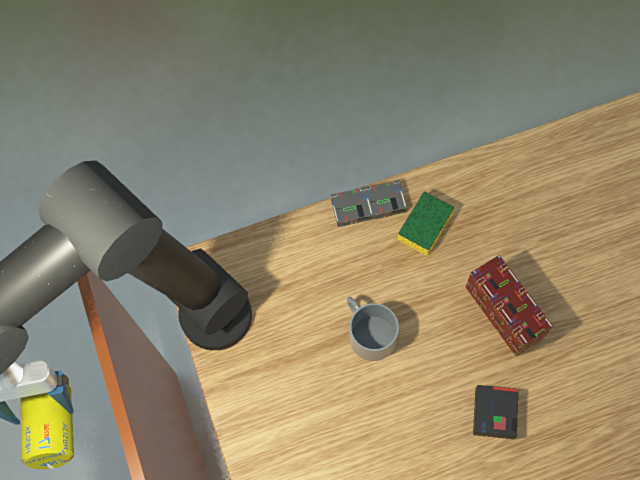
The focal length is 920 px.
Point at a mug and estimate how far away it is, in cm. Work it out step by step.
Location: (372, 330)
Endpoints: (371, 304), (376, 360)
Size in pixels = √((376 - 371)² + (360 - 304)²) = 56 px
True size ≈ 10.1 cm
Distance = focal length × true size / size in pixels = 920 × 10.1 / 56 = 165.9 cm
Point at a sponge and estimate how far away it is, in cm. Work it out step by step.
Location: (425, 223)
Endpoints: (411, 247), (440, 199)
Size in pixels = √((440 - 411)² + (247 - 199)²) = 56 px
True size ≈ 11.0 cm
Distance = focal length × true size / size in pixels = 920 × 11.0 / 56 = 180.7 cm
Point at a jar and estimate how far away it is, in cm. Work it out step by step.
Location: (46, 431)
Endpoints: (21, 431), (72, 431)
Size in pixels = 72 - 21 = 51 px
True size ≈ 7.5 cm
Distance = focal length × true size / size in pixels = 920 × 7.5 / 51 = 135.3 cm
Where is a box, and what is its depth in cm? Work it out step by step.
Location: (368, 203)
Endpoints: (334, 211), (403, 195)
Size in pixels = √((403 - 334)² + (211 - 195)²) = 71 px
True size ≈ 13.8 cm
Distance = focal length × true size / size in pixels = 920 × 13.8 / 71 = 178.8 cm
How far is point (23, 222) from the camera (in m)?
2.773
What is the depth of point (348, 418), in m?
1.659
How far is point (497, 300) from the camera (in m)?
1.639
